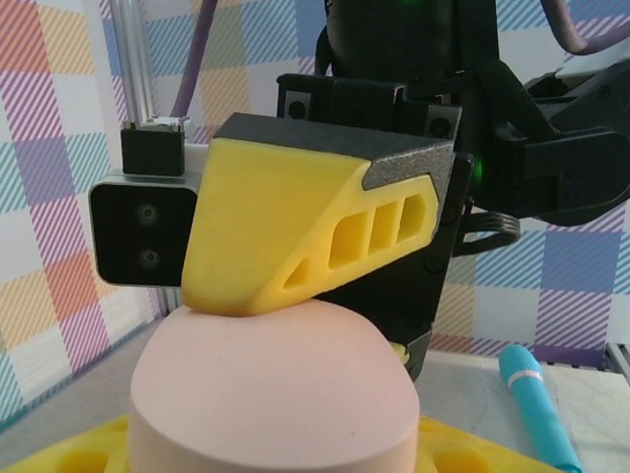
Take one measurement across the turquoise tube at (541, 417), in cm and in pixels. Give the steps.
Actual size: about 3.6 cm
Opposite edges: (523, 426), (556, 411)
Size in pixels = sqrt((556 - 523)^2 + (426 - 411)^2) = 36 px
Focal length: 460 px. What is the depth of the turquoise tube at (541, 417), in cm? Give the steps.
Distance from the camera = focal length * actual size / size in pixels = 460 * 3.6 / 36 = 46.0 cm
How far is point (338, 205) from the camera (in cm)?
7.9
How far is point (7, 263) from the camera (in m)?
0.599
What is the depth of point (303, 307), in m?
0.081
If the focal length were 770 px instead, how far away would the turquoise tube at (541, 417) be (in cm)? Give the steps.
Distance from the camera = focal length * actual size / size in pixels = 770 * 3.6 / 36 = 77.0 cm
